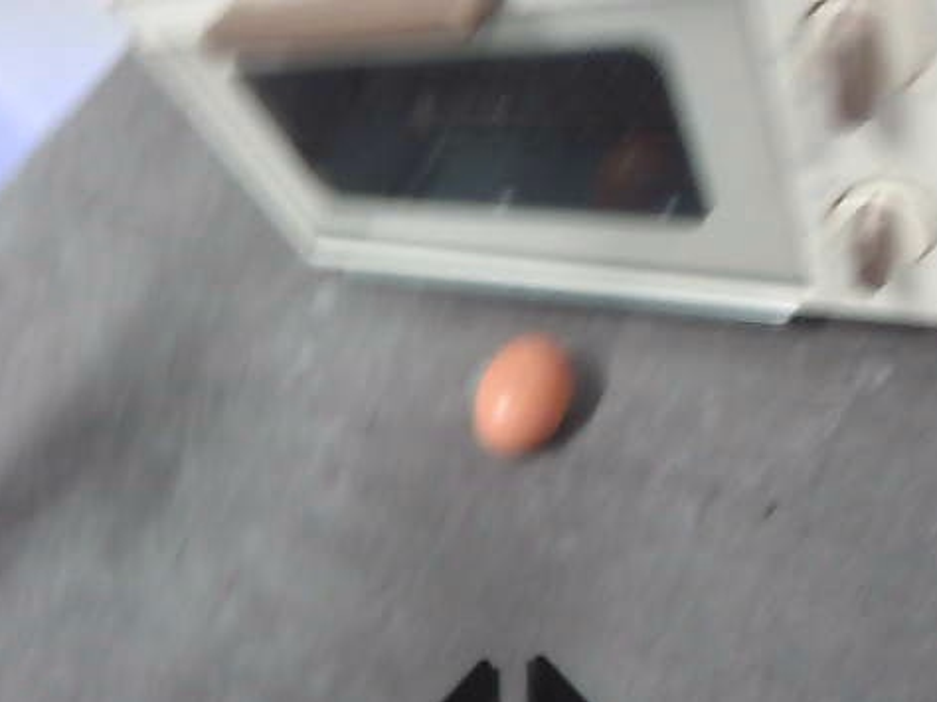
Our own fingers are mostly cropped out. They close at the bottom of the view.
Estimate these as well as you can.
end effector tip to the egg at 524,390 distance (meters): 0.286
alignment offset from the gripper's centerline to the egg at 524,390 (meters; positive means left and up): -0.007, -0.039
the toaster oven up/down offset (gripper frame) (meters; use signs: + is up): +0.060
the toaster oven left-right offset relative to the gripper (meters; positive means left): -0.088
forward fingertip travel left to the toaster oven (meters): 0.237
